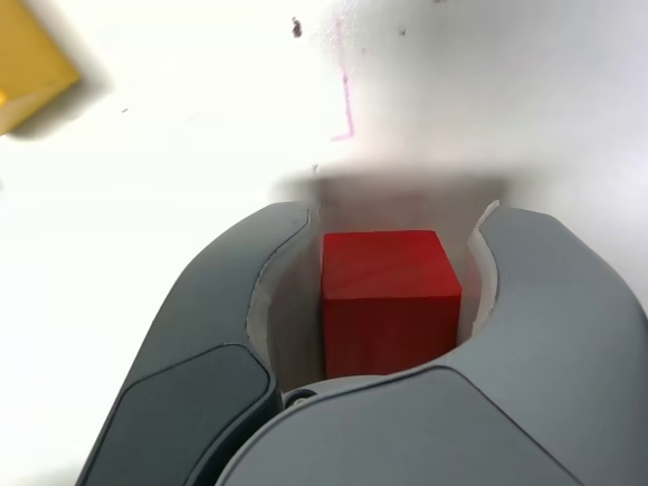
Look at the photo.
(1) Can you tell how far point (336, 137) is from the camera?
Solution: 6.0 in
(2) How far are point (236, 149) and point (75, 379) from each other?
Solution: 6.0 in
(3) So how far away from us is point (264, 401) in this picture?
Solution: 2.6 in
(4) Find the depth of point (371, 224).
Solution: 6.7 in
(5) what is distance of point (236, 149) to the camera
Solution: 6.2 in
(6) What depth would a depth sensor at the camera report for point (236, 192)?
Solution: 6.5 in
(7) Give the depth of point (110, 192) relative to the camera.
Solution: 6.5 in
